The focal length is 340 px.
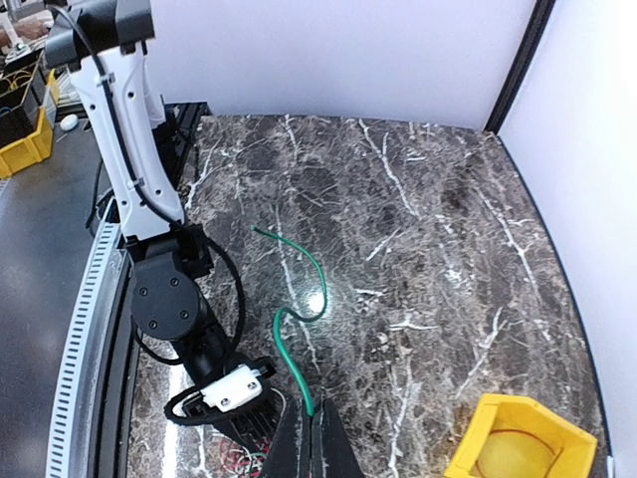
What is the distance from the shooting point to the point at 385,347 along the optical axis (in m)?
0.43

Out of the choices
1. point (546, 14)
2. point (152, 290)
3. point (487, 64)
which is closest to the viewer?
point (152, 290)

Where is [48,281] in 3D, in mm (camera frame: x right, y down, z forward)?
(-429, 68, 445)

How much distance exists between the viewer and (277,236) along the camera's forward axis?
0.53 m

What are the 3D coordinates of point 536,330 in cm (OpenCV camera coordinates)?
(36.3, 14.4, 44.9)

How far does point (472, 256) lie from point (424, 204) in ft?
0.41

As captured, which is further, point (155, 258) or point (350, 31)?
point (350, 31)

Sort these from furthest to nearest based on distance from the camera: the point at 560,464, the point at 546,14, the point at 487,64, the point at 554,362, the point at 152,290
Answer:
1. the point at 487,64
2. the point at 546,14
3. the point at 554,362
4. the point at 560,464
5. the point at 152,290

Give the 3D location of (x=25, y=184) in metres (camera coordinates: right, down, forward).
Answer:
(-0.622, -0.121, 0.562)

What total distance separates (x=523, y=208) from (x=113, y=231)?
0.77 m

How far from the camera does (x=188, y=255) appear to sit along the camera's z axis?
1.102 feet

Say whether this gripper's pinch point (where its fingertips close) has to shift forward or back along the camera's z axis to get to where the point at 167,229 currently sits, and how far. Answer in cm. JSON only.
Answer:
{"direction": "forward", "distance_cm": 22.3}

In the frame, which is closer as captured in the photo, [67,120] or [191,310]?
[191,310]

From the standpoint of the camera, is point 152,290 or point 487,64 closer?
point 152,290

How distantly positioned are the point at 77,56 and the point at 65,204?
1.437 feet

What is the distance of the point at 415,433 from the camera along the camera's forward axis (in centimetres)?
36.7

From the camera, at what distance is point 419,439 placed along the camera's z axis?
0.36 metres

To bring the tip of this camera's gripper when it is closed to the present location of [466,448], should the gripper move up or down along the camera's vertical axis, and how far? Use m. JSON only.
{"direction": "down", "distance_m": 0.196}

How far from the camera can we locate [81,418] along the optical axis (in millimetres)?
338

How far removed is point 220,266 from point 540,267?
21.61 inches

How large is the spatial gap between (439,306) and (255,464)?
0.33 m

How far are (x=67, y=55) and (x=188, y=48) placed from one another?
485 millimetres

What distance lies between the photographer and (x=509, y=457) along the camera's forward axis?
1.111ft

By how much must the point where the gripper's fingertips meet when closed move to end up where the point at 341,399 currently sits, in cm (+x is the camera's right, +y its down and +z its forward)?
(4.0, 14.6, 29.8)

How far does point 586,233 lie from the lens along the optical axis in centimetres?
47.9

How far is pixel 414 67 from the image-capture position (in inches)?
26.31

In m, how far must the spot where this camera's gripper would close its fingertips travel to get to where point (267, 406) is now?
0.17
